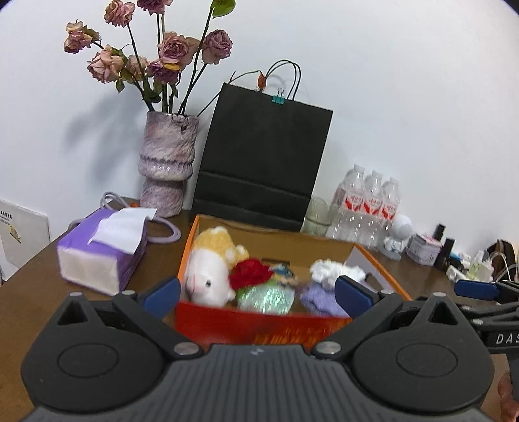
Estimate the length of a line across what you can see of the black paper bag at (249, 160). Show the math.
Real size ≈ 25.0 cm
Endpoints: (204, 149), (316, 178)
Apparent size = √((316 − 204)² + (178 − 149)²) = 116 px
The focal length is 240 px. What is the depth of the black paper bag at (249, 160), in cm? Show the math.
Distance = focal length × real size / apparent size = 240 × 25.0 / 116 = 51.7 cm
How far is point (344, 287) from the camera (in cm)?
12.5
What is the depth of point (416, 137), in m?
0.602
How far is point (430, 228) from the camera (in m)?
0.713
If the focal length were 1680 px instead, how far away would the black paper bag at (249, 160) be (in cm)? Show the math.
Distance = focal length × real size / apparent size = 1680 × 25.0 / 116 = 362.1 cm
